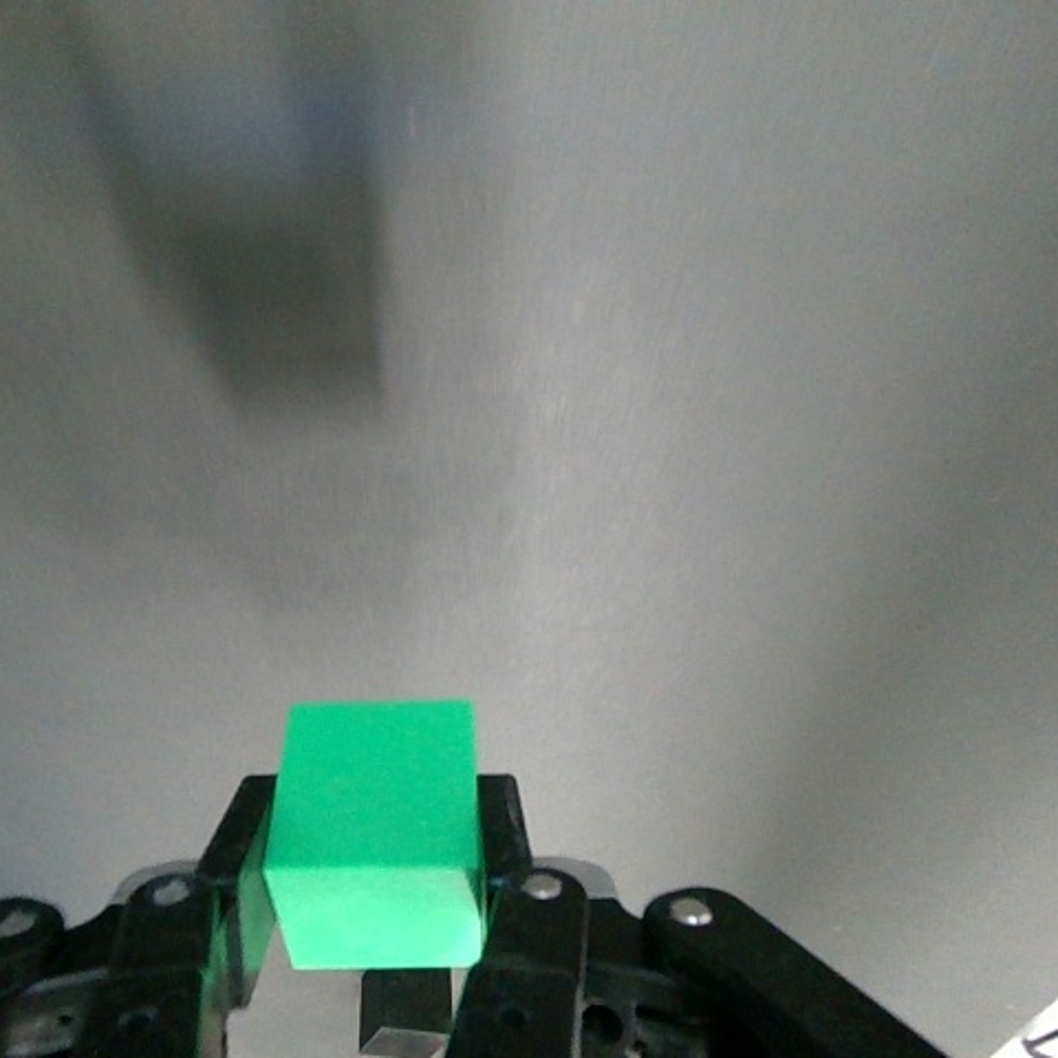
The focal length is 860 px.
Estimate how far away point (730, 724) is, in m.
0.292
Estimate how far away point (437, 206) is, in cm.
17.6
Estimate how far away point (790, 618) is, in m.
0.258
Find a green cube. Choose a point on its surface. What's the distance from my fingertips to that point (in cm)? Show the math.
Where the fingertips would meet: at (380, 861), depth ≈ 16.4 cm
Green cube: at (375, 827), depth ≈ 13.9 cm
Ahead = object depth − fingertip depth = 13.9 − 16.4 = -2.5 cm
Right of the fingertips ≈ 0.1 cm
Down from the fingertips ≈ -1.5 cm
Distance = √(ahead² + right² + down²) = √((-2.5)² + 0.1² + (-1.5)²) = 2.9 cm
